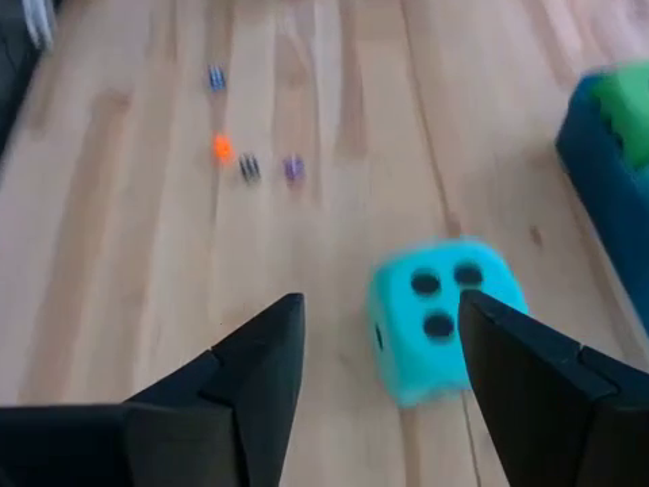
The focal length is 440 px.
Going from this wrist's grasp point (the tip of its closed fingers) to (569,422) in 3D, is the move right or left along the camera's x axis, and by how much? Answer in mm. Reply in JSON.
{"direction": "right", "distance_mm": 18}

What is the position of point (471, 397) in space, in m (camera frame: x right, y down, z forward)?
(0.099, 0.104, 0.291)

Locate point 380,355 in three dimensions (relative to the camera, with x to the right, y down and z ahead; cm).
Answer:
(3.6, 7.1, 27.8)

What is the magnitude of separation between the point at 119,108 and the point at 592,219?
1.425ft

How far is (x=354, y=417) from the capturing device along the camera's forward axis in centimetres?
28.8

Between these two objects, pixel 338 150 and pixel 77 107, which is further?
pixel 77 107

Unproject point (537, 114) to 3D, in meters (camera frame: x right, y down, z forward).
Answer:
(0.205, -0.125, 0.409)

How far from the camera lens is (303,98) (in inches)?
16.74

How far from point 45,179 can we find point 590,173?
45.5 centimetres

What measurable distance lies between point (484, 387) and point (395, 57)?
426mm

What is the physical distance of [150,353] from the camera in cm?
31.2

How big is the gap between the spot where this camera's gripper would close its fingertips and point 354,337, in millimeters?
211

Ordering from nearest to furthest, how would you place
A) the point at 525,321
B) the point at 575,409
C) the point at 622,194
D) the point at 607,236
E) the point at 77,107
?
the point at 575,409 < the point at 525,321 < the point at 622,194 < the point at 607,236 < the point at 77,107

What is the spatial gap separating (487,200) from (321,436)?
22.8 centimetres

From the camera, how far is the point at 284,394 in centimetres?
8.6

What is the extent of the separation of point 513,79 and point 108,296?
16.44 inches

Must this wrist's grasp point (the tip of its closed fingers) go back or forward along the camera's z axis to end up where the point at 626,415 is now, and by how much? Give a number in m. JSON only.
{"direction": "back", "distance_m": 0.058}

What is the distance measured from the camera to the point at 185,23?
1.579ft

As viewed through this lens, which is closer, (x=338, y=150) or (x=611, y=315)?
(x=611, y=315)

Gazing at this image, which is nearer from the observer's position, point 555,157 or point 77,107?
point 555,157

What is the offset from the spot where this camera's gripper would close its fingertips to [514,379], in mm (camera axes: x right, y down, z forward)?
(17, 7, -32)

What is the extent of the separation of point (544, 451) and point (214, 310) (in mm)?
283

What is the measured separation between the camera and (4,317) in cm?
32.8

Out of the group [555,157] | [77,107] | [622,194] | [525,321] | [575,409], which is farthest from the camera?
[77,107]

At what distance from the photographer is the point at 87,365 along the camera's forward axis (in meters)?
0.310

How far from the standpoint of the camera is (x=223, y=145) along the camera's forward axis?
0.389 meters

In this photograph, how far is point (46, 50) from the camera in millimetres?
463
